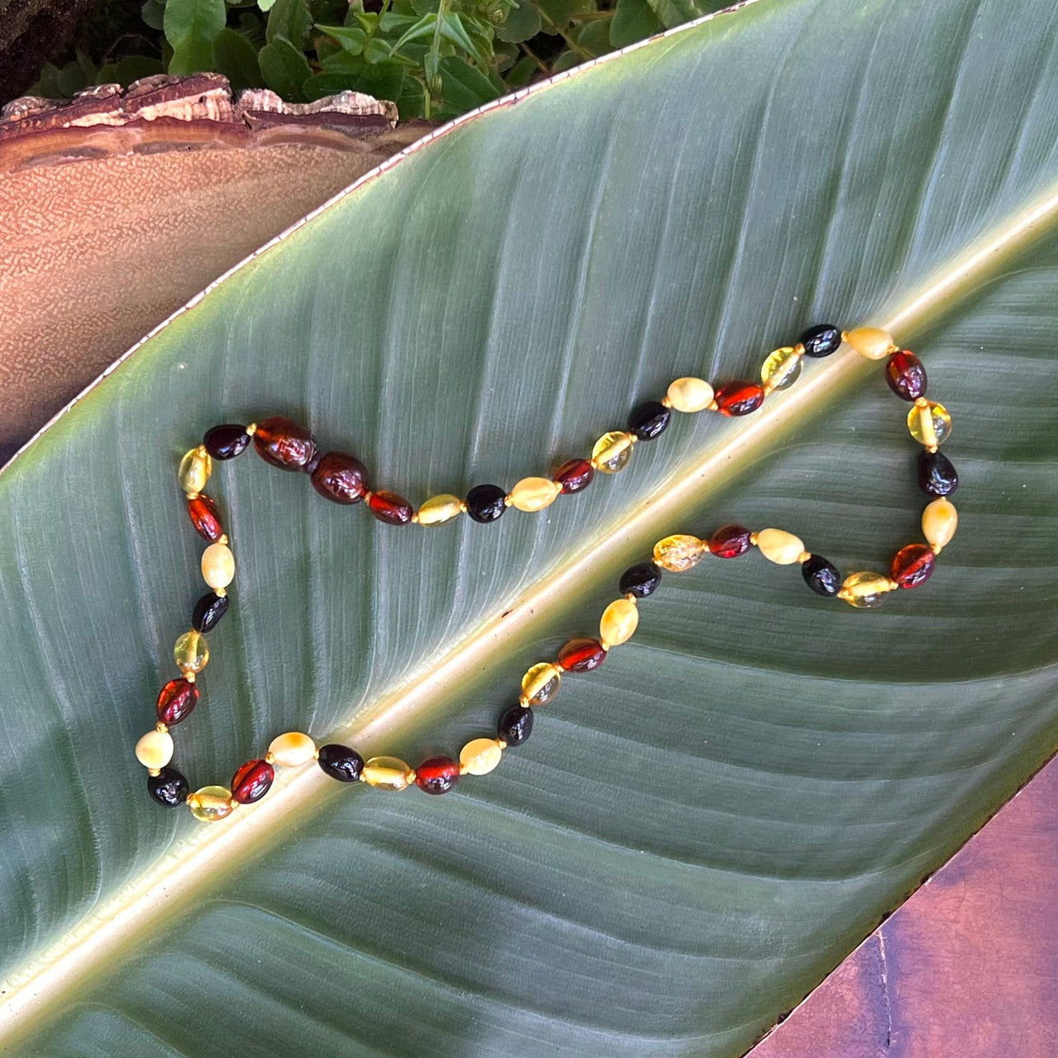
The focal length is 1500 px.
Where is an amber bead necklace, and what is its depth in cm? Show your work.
Position in the image: (529, 495)
Edge pixels: (161, 692), (948, 426)
Span in the image = sqrt((948 - 161)**2 + (692 - 426)**2) = 831 px
Physical span ~ 12.7 cm
Depth = focal length * physical span / span in the image = 1500 * 12.7 / 831 = 22.9 cm
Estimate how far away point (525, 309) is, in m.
0.226
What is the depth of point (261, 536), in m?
0.233
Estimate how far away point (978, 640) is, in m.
0.230
